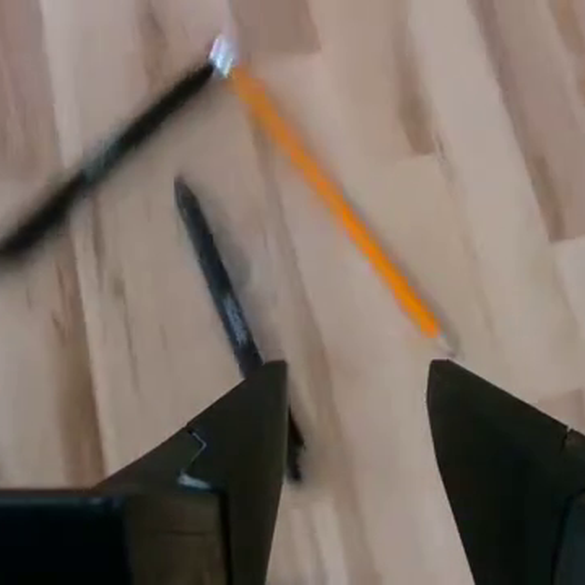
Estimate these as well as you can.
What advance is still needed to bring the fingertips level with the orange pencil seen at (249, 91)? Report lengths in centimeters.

17.6

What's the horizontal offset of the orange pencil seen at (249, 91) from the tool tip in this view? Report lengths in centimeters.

left by 4.5

